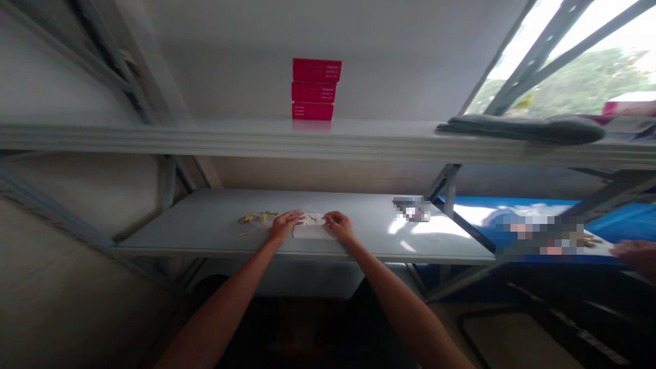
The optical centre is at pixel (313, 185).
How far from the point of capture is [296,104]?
413mm

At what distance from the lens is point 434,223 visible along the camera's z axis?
0.99 m

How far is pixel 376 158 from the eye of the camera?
0.26m

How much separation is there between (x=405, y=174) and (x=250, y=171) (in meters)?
0.97

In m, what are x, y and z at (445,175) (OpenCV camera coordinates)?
(0.576, -0.056, 0.712)

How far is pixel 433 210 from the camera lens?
70.5cm

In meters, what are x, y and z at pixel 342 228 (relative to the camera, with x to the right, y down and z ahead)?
(0.084, 0.167, 0.478)

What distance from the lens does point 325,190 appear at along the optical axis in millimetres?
1113

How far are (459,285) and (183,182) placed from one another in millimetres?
1232

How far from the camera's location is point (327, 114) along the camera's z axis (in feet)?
1.38

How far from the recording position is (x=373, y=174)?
105.6 cm

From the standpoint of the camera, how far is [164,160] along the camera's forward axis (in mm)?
672

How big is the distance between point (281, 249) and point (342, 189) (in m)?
0.71

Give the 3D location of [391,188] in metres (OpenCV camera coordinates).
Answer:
(0.521, 0.029, 1.090)

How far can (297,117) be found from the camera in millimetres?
431
